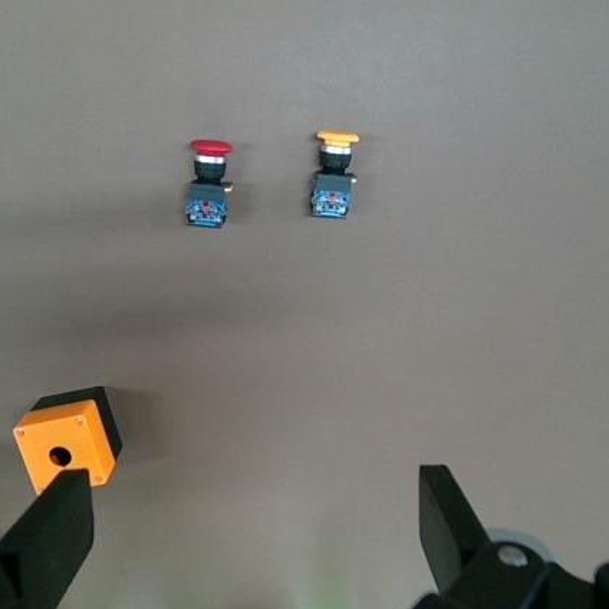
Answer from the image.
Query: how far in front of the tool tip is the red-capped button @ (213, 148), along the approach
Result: 35.2 centimetres
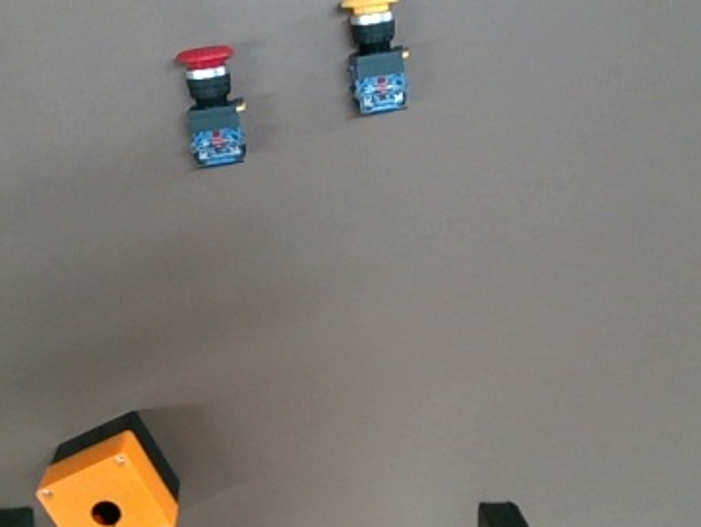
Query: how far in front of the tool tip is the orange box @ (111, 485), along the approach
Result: 35.3 centimetres
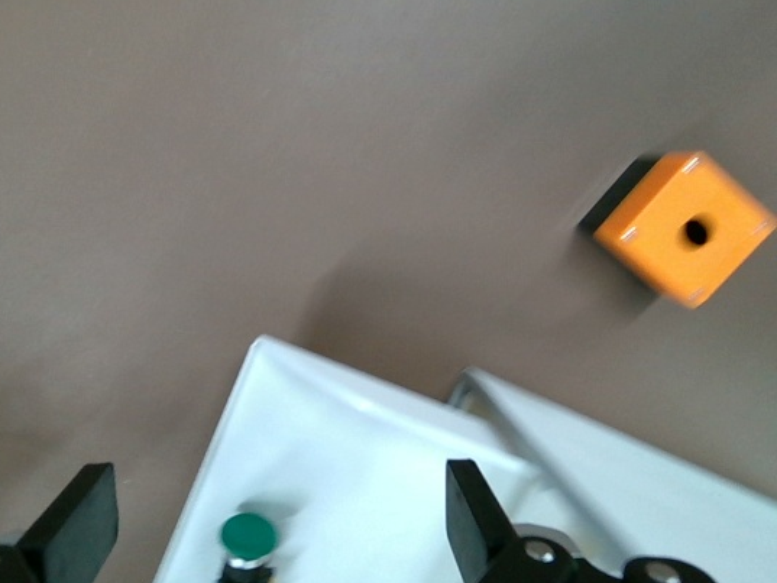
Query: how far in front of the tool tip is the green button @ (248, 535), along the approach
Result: 18.0 centimetres
